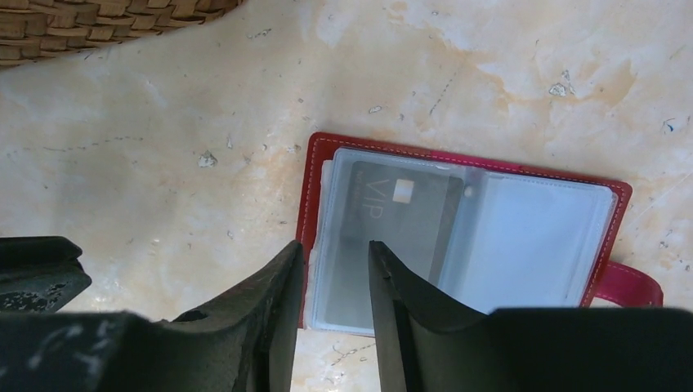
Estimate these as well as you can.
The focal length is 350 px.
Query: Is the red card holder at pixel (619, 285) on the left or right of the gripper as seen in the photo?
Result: right
